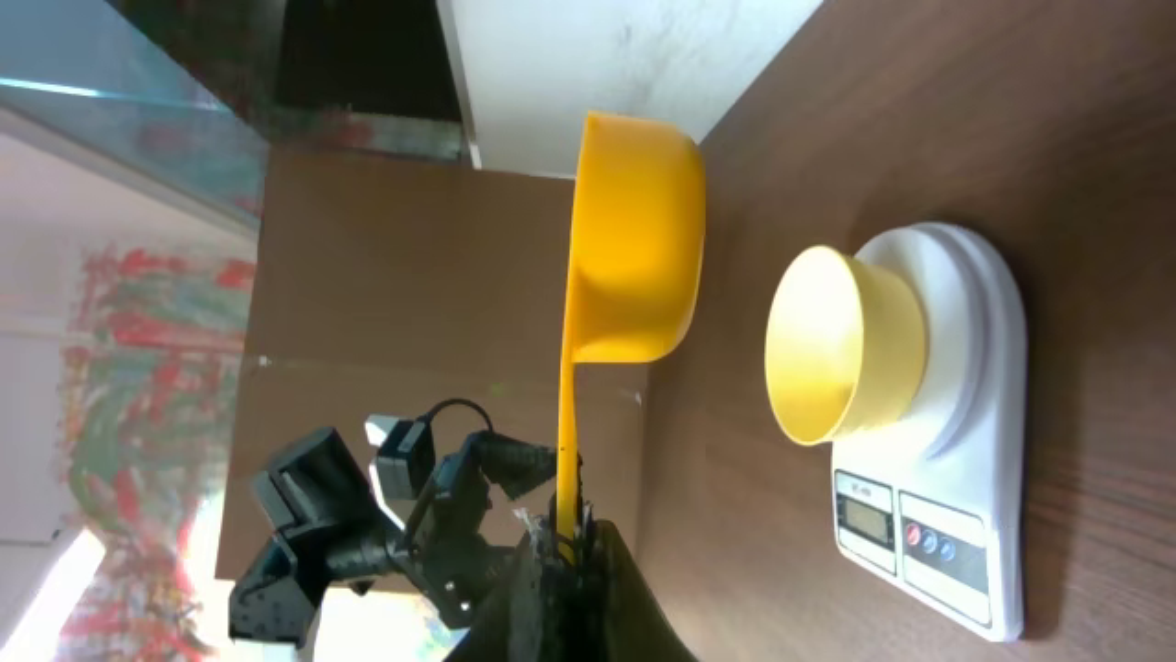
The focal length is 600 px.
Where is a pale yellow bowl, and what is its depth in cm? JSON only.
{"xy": [842, 328], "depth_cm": 40.2}
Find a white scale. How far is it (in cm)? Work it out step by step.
Pixel: (925, 469)
Edge pixels: (927, 603), (932, 222)
Span in the image = √((932 − 927)² + (603 − 222)²) = 381 px
Physical span ≈ 21.8 cm
Distance from the camera = focal length × physical span ÷ span in the image = 600 × 21.8 ÷ 381 = 34.3 cm
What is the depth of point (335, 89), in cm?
96.6
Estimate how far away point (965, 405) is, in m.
0.302
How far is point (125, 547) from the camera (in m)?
2.171
